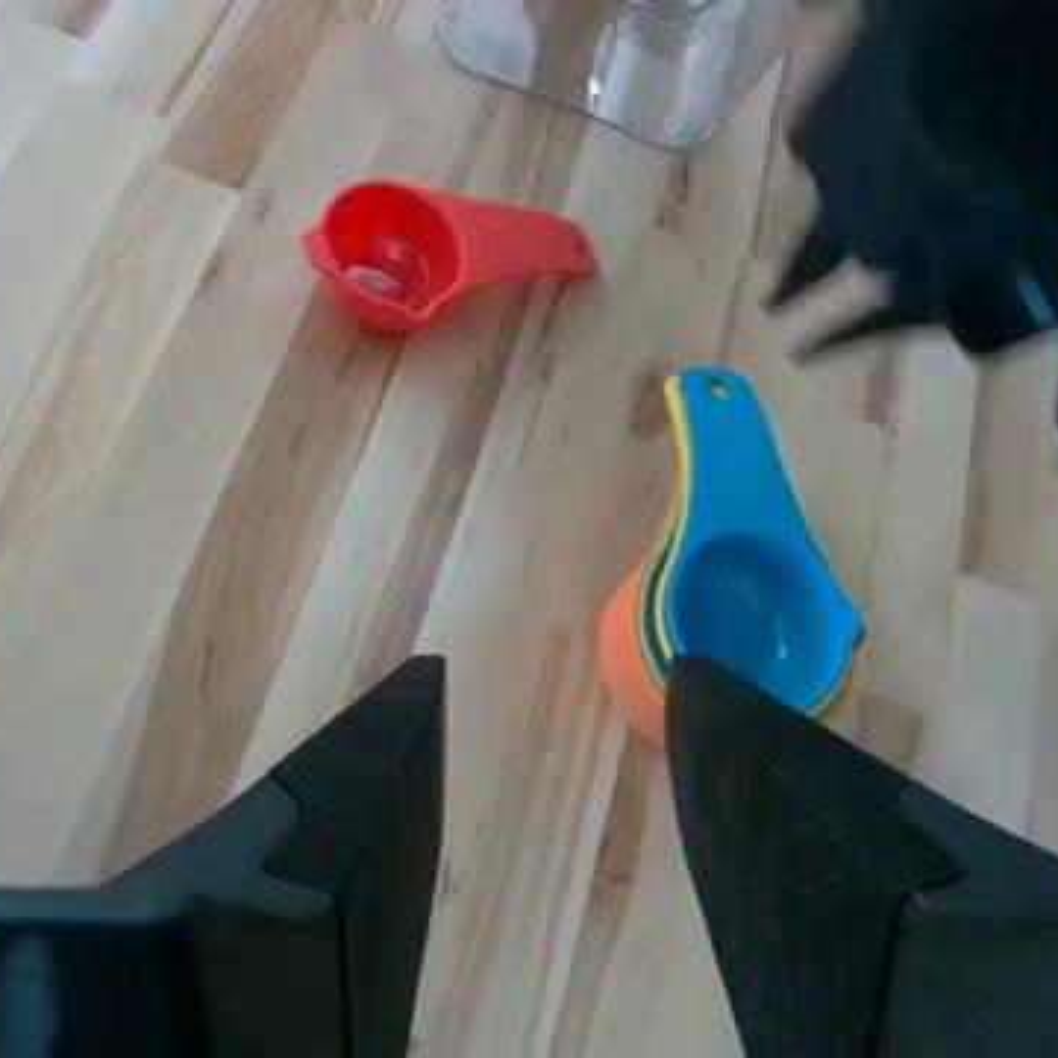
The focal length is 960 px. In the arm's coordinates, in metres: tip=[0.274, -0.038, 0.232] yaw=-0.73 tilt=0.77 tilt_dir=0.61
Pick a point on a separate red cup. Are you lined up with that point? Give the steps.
Separate red cup: pixel (407, 245)
Where the gripper would land if lowered vertically: (363, 856)
Offset right in the picture ~ 0.006 m
Offset up in the picture ~ 0.245 m
Picture right, in the arm's axes = (cos(yaw), sin(yaw)) = (cos(-0.73), sin(-0.73)) = (0.745, -0.667)
Picture up, in the arm's axes = (-sin(yaw), cos(yaw)) = (0.667, 0.745)
Move = offset right * picture right + offset up * picture up = 0.006 * (0.745, -0.667) + 0.245 * (0.667, 0.745) = (0.168, 0.179) m
New position = tip + move = (0.274, -0.038) + (0.168, 0.179) = (0.442, 0.141) m
Distance to move = sqrt(0.168**2 + 0.179**2) = 0.245 m
Lined up (within 0.02 m)? 0.245 >= 0.02, so no
